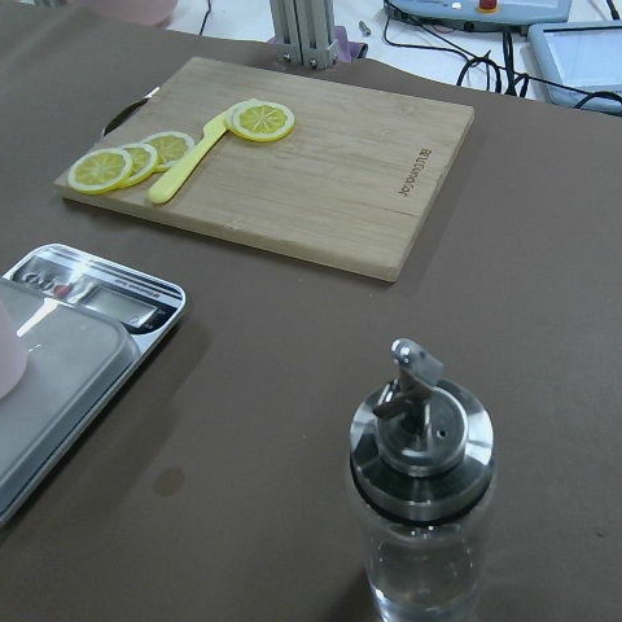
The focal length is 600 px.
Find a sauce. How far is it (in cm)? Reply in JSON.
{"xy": [419, 575], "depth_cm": 23.9}
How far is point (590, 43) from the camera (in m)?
0.870
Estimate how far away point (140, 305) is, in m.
0.439
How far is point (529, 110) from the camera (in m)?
0.630
